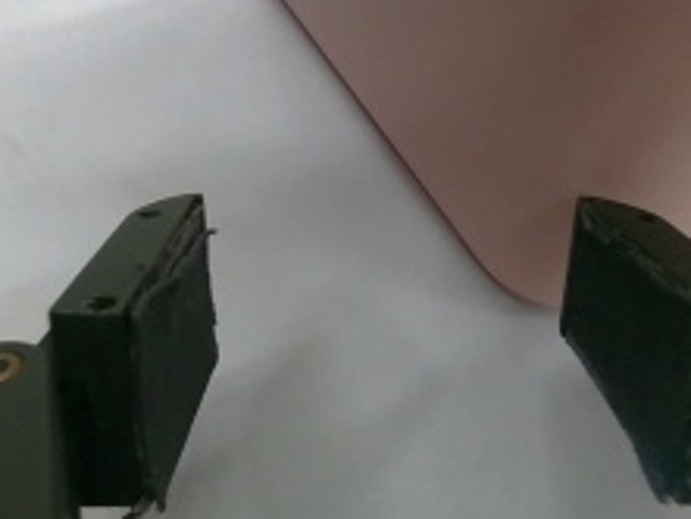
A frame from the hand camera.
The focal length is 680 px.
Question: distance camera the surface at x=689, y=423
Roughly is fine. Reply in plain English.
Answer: The camera's distance to the surface at x=689, y=423 comes out to 8 cm.

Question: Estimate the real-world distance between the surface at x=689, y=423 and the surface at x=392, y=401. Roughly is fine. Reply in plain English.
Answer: From the surface at x=689, y=423 to the surface at x=392, y=401 it is 8 cm.

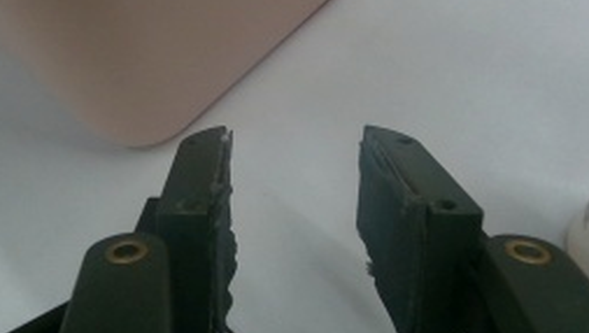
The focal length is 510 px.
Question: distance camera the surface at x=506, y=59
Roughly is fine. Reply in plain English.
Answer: The camera's distance to the surface at x=506, y=59 comes out to 16 cm.

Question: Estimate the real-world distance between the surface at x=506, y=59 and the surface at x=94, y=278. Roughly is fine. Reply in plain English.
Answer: From the surface at x=506, y=59 to the surface at x=94, y=278 it is 15 cm.

